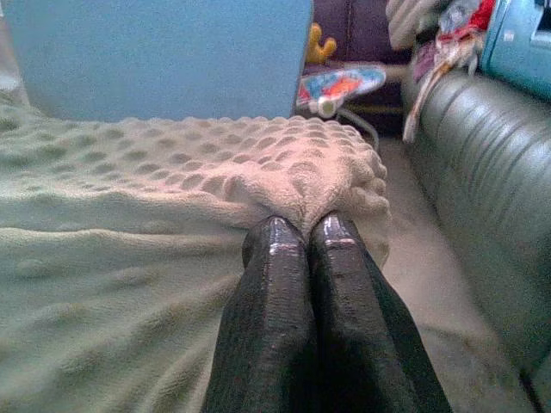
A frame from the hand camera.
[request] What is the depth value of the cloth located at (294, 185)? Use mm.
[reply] About 103 mm
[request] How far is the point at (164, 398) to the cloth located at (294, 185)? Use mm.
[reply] About 64 mm
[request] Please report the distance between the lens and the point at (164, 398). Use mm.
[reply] About 84 mm
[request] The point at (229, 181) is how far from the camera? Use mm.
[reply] About 115 mm
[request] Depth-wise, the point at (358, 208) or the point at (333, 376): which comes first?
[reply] The point at (333, 376)
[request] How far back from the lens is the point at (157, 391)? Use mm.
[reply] About 86 mm
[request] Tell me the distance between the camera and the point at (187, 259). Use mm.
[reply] About 109 mm
